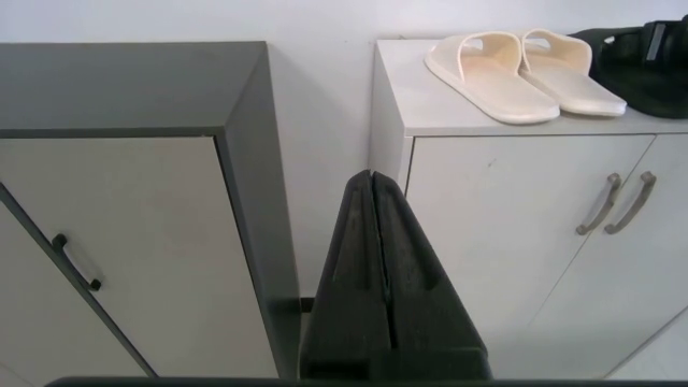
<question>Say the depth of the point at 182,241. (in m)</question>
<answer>roughly 0.423 m</answer>
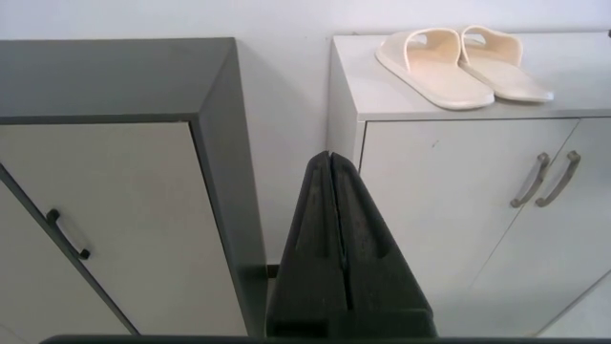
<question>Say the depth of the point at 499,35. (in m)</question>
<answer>roughly 0.396 m</answer>
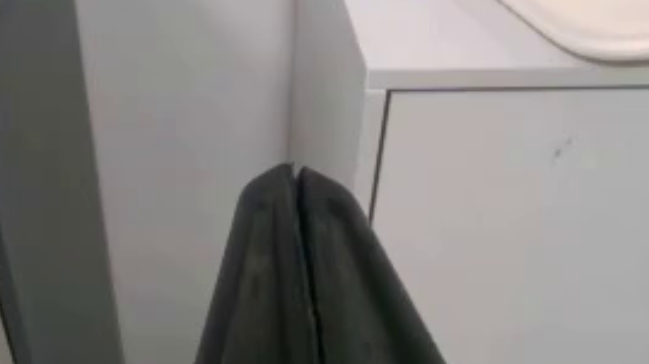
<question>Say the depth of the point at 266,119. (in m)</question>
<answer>roughly 0.677 m</answer>
